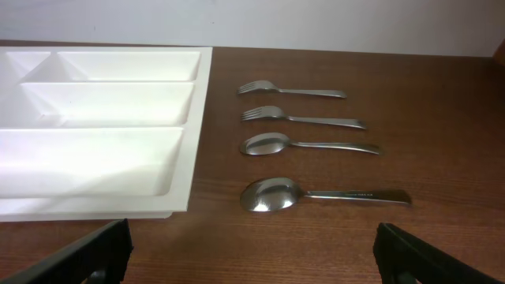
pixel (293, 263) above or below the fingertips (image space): Below.
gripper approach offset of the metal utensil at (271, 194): 15.5 cm.
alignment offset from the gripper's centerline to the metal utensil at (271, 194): Right 2.1 cm; down 9.5 cm.
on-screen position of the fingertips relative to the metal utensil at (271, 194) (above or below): Below.
